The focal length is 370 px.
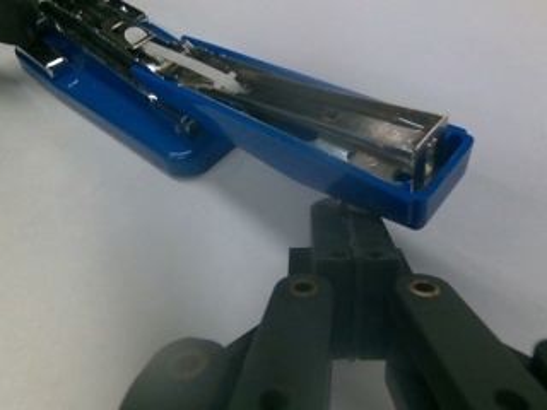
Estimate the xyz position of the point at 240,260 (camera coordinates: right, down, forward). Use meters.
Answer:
(-0.010, 0.018, 0.122)

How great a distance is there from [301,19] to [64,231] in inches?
5.95

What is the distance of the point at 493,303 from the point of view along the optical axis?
4.07 inches

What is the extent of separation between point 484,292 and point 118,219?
0.405 feet

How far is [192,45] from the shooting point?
13.7 cm

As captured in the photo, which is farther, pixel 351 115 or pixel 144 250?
pixel 144 250

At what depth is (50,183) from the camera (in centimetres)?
15.1

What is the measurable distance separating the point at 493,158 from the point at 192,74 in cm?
11.2

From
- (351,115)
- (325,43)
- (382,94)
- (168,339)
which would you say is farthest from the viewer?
(325,43)

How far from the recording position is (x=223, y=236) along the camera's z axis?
0.419ft

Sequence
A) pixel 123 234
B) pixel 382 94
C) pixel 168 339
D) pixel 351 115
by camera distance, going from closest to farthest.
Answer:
pixel 351 115, pixel 168 339, pixel 123 234, pixel 382 94

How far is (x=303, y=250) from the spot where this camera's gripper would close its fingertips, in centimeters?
2.9

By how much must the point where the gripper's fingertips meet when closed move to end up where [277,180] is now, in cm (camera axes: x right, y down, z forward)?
(-1.7, -1.6, 2.7)

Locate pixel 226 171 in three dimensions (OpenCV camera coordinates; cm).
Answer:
(-1.7, -1.3, 14.3)

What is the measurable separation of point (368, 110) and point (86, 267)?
104 millimetres

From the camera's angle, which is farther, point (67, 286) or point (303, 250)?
point (67, 286)

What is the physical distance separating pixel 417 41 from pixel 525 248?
0.373 feet

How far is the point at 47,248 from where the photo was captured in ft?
0.439

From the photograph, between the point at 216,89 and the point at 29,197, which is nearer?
the point at 216,89

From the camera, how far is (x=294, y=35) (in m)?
0.189

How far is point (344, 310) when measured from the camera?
2.88 inches

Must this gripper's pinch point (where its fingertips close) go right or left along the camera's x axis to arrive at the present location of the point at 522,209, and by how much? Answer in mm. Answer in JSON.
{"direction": "right", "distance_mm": 66}

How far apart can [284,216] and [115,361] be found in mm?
66

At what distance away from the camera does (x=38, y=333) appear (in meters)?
0.117

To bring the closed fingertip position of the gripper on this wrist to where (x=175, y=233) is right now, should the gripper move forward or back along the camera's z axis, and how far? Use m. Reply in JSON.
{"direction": "forward", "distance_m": 0.020}

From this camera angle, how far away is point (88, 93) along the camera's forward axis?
0.538 feet

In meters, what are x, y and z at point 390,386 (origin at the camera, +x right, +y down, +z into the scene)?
(0.023, 0.036, 0.072)
